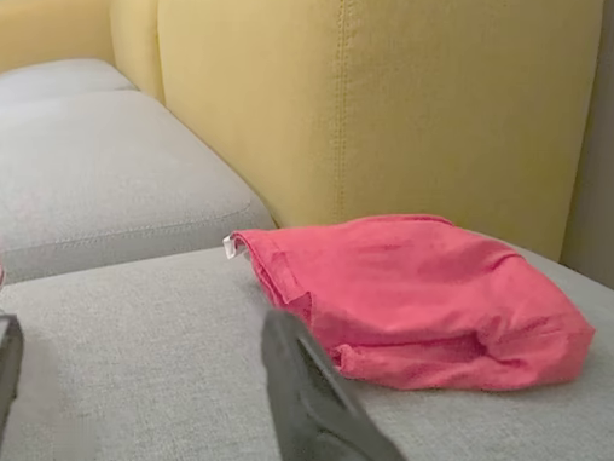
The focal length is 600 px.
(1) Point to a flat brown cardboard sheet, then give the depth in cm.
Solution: No flat brown cardboard sheet in view.
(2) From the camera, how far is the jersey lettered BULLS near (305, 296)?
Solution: Not in the image.
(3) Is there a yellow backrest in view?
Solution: Yes.
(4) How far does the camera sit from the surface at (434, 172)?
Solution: About 68.8 centimeters.
